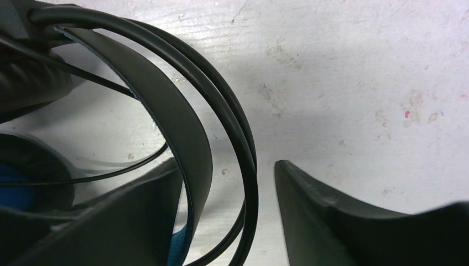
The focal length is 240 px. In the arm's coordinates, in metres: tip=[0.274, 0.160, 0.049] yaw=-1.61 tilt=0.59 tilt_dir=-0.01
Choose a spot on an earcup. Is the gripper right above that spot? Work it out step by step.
Earcup: at (35, 84)
Spot straight below the gripper: (230, 140)
Error right in the picture ≈ -0.117 m
Error up in the picture ≈ 0.047 m
Picture right, in the arm's axes = (cos(yaw), sin(yaw)) = (cos(-1.61), sin(-1.61)) = (-0.039, -0.999)
Picture up, in the arm's axes = (-sin(yaw), cos(yaw)) = (0.999, -0.039)
Move = error right × picture right + error up × picture up = -0.117 × (-0.039, -0.999) + 0.047 × (0.999, -0.039) = (0.052, 0.115) m
Goal = tip + move = (0.274, 0.160) + (0.052, 0.115) = (0.326, 0.275) m
Distance to move = √(0.052² + 0.115²) = 0.126 m
Lined up (within 0.02 m)? 0.126 ≥ 0.02, so no
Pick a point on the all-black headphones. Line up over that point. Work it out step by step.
All-black headphones: at (41, 26)
Spot straight below the gripper: (230, 140)
Error right in the picture ≈ -0.079 m
Error up in the picture ≈ 0.075 m
Picture right, in the arm's axes = (cos(yaw), sin(yaw)) = (cos(-1.61), sin(-1.61)) = (-0.039, -0.999)
Picture up, in the arm's axes = (-sin(yaw), cos(yaw)) = (0.999, -0.039)
Move = error right × picture right + error up × picture up = -0.079 × (-0.039, -0.999) + 0.075 × (0.999, -0.039) = (0.078, 0.076) m
Goal = tip + move = (0.274, 0.160) + (0.078, 0.076) = (0.352, 0.236) m
Distance to move = √(0.078² + 0.076²) = 0.109 m
Lined up before moving (within 0.02 m)? 0.109 ≥ 0.02, so no
